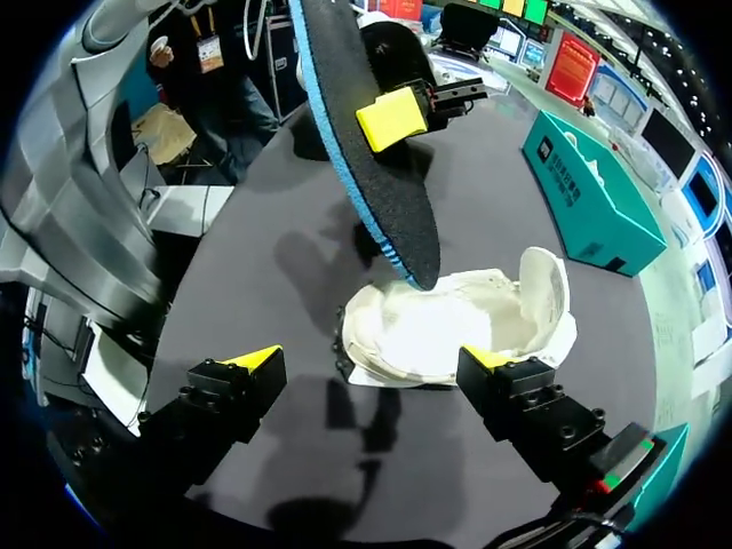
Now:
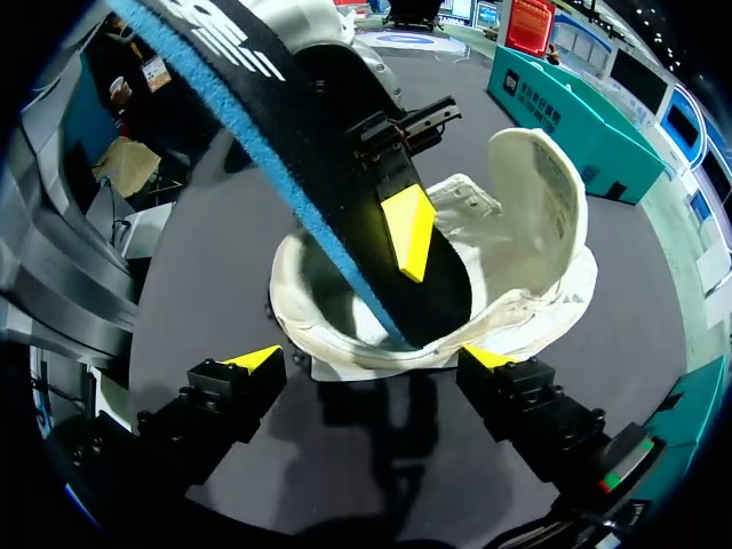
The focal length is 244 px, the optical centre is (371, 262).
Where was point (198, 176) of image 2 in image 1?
[252, 179]
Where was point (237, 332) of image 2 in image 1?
[283, 333]
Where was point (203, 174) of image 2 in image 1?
[257, 178]
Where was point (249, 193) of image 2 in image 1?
[305, 212]
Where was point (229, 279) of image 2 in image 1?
[280, 287]
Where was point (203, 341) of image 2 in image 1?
[247, 335]
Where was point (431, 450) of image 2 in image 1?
[424, 449]
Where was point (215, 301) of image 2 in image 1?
[265, 303]
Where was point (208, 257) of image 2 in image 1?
[261, 262]
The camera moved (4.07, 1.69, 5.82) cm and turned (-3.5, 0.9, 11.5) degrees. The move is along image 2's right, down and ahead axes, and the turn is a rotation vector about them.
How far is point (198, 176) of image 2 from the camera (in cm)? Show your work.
Match in image 1: (252, 179)
Lens distortion: too large to triangulate
Depth by eye ≈ 31.2 cm
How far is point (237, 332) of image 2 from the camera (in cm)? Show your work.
Match in image 1: (283, 333)
Lens distortion: too large to triangulate
Depth by eye ≈ 19.9 cm
